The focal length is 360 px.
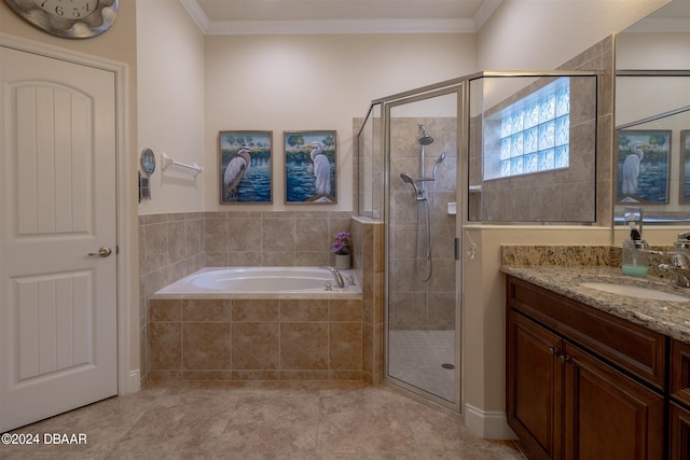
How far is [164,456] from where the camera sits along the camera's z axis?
1736 mm

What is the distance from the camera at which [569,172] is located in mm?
2076

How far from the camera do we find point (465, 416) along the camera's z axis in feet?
6.55

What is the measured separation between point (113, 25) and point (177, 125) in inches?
34.4

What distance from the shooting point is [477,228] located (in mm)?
1900

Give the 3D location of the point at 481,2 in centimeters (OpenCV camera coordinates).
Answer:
(123, -205, 323)

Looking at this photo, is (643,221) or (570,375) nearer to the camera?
(570,375)

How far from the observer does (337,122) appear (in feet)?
11.9

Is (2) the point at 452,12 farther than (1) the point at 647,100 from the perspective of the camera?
Yes

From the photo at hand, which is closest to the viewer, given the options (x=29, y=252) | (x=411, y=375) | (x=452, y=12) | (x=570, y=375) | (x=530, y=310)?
(x=570, y=375)

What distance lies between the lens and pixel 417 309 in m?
2.48

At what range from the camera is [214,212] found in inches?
143

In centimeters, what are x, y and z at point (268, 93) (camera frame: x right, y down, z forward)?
(-77, -138, 362)

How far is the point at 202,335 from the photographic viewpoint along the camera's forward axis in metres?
2.49

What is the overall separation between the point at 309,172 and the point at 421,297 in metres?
1.78

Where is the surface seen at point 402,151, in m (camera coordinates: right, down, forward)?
(0.41, -0.56, 2.55)

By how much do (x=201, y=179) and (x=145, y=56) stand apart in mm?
1288

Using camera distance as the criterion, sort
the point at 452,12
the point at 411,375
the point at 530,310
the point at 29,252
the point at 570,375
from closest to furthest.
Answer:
the point at 570,375 → the point at 530,310 → the point at 29,252 → the point at 411,375 → the point at 452,12

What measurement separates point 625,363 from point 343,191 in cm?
282

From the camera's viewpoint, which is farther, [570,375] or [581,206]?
[581,206]

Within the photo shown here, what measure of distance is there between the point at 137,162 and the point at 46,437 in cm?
163

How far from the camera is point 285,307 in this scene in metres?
2.50

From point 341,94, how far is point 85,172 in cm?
235
